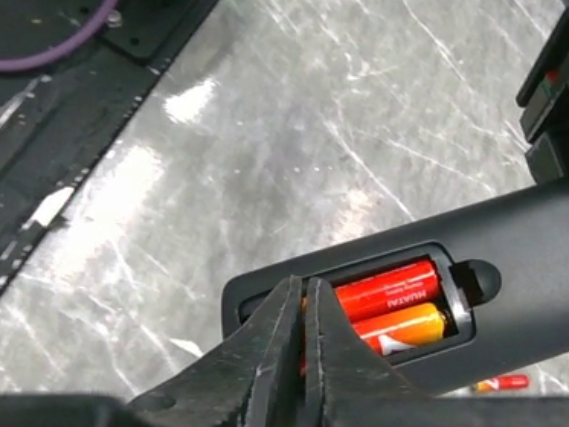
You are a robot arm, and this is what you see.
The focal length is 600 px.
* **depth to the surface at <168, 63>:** 17.6in
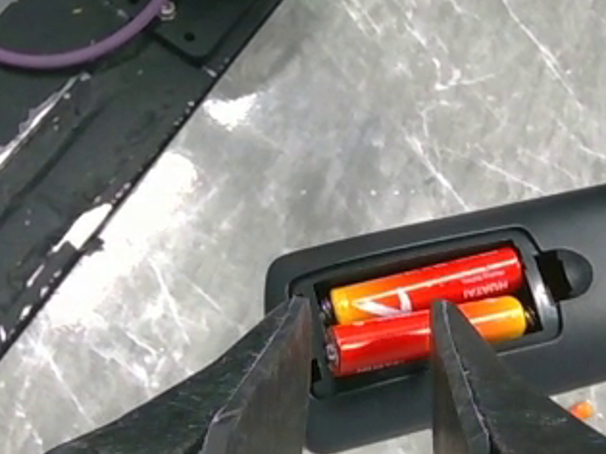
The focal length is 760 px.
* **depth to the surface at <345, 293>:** 6.5in
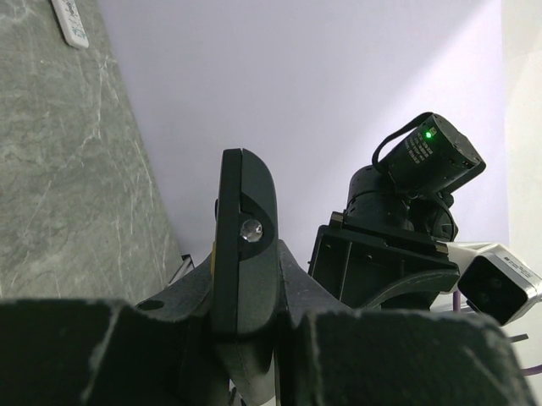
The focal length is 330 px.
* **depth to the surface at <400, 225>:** 10.6in
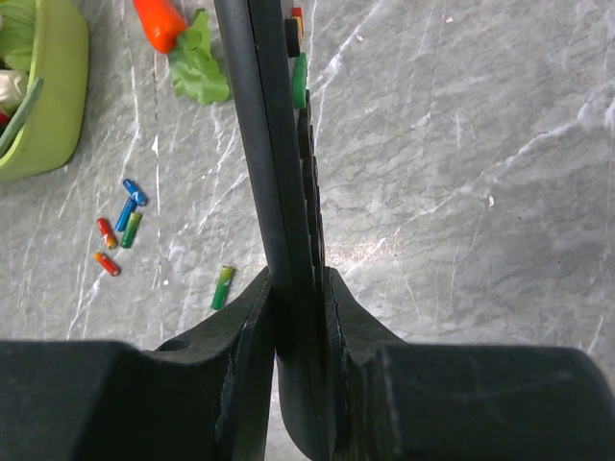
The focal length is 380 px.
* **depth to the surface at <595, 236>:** 9.6in
